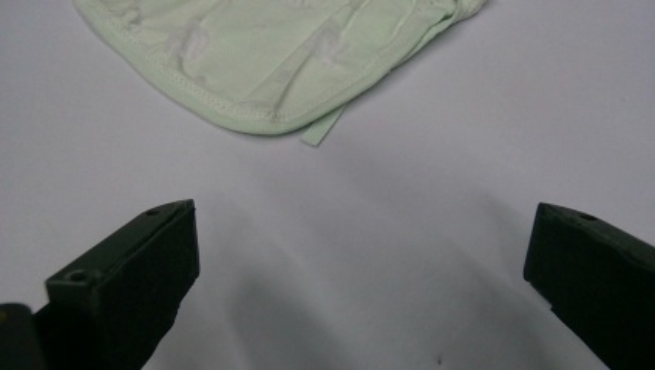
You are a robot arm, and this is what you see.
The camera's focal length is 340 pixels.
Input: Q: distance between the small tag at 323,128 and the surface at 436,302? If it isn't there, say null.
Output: Roughly 0.076 m in a straight line.
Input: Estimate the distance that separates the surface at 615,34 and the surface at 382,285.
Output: About 0.167 m.
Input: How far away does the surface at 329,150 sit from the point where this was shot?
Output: Maybe 0.132 m.
